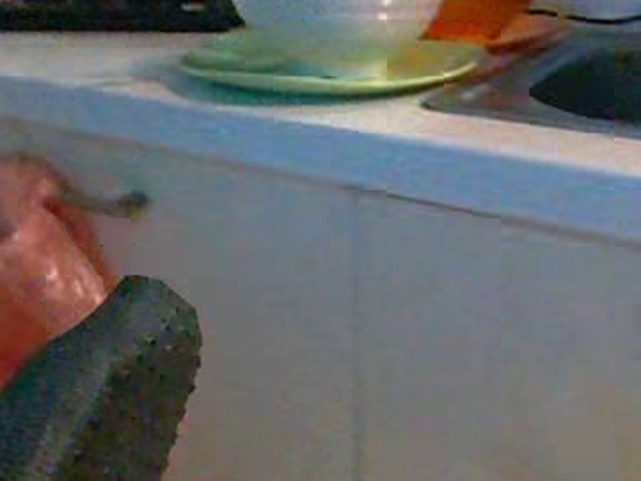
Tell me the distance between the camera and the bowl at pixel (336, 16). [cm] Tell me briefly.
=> 46.6 centimetres, roughly.
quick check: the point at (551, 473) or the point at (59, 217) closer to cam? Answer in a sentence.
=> The nearer one is the point at (551, 473).
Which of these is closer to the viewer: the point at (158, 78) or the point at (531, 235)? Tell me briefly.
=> The point at (531, 235).
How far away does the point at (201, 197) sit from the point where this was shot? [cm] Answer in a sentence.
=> It's roughly 50.3 centimetres from the lens.
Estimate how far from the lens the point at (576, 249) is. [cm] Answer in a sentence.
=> I'd estimate 35.7 centimetres.
